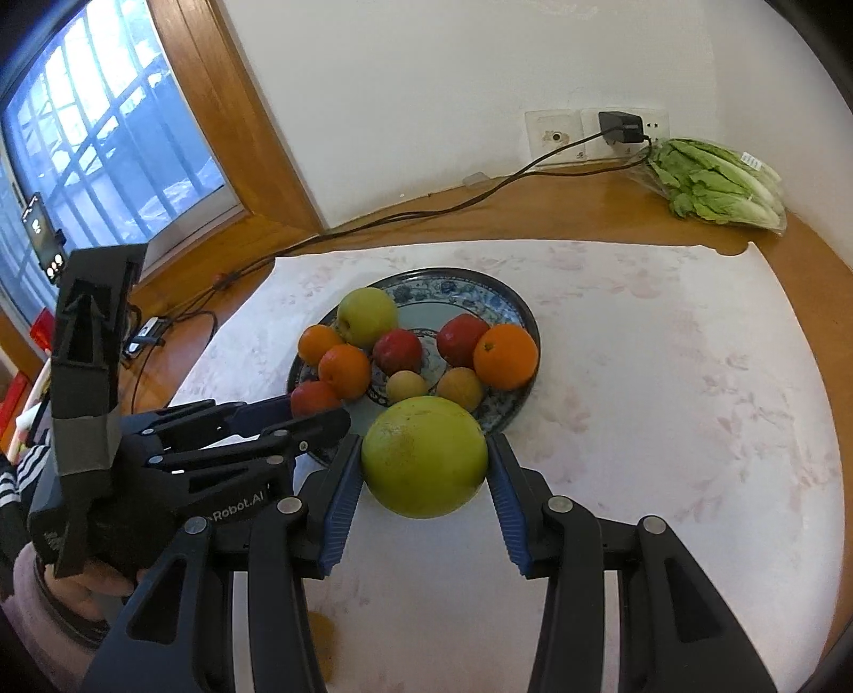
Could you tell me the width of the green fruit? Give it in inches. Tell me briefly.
1.7 in wide.
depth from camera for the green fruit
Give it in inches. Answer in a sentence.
It's roughly 3.9 in from the lens.
